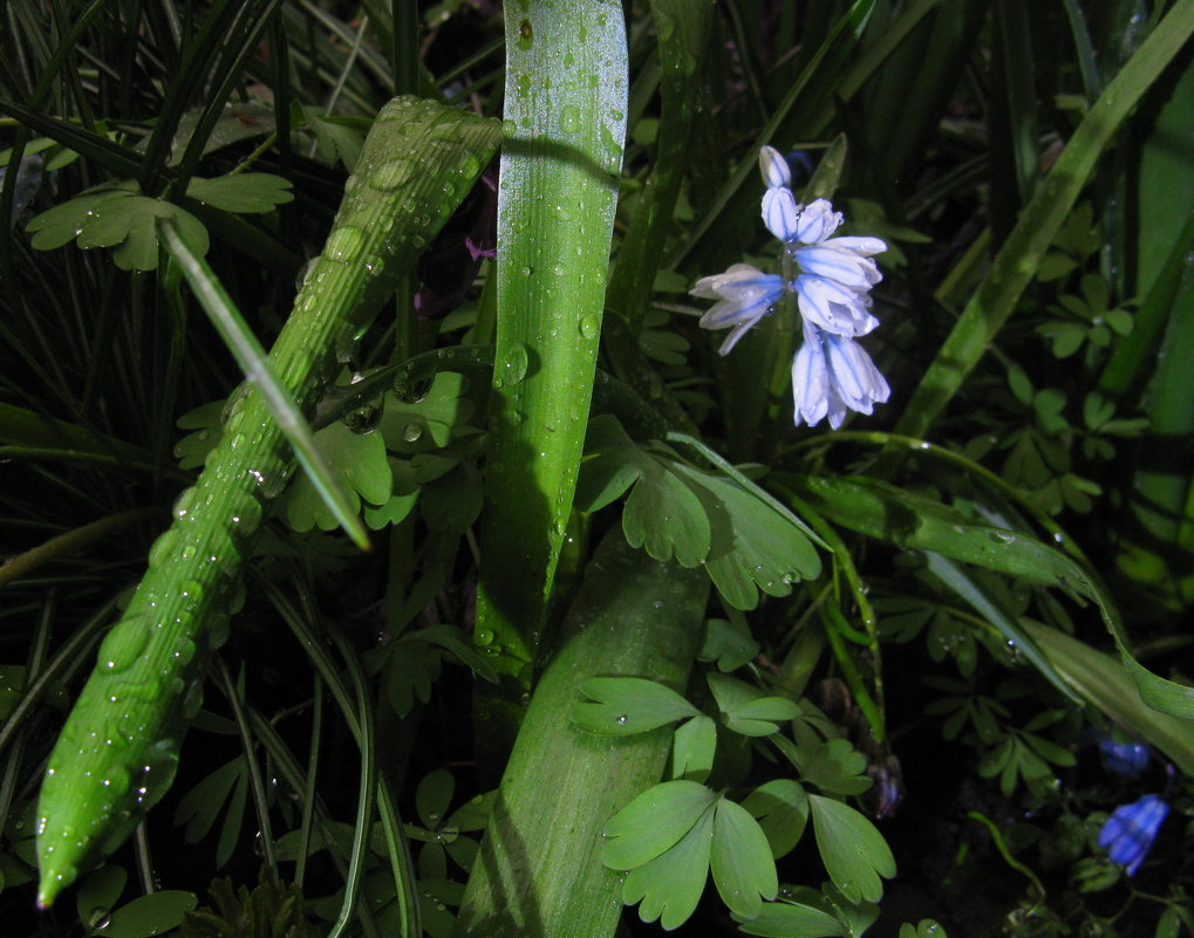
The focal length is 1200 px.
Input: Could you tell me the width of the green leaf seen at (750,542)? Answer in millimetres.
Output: The real-world width of the green leaf seen at (750,542) is close to 14 millimeters.
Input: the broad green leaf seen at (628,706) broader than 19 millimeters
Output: nope
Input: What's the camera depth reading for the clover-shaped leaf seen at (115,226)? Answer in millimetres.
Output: From where the picture was taken, the clover-shaped leaf seen at (115,226) is about 168 millimeters away.
